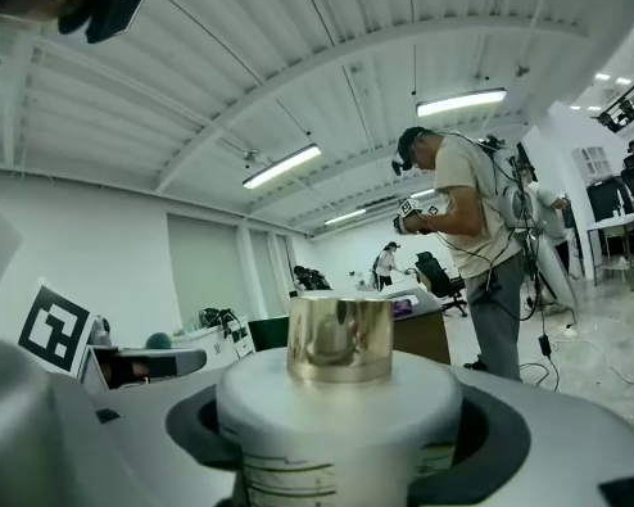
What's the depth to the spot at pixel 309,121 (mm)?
Roughly 2113mm.
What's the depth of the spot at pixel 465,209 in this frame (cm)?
Roughly 63.1cm.
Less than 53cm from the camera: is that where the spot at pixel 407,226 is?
No.
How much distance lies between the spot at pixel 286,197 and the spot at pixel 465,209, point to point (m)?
Roughly 3.265m.
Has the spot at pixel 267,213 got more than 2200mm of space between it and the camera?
Yes.
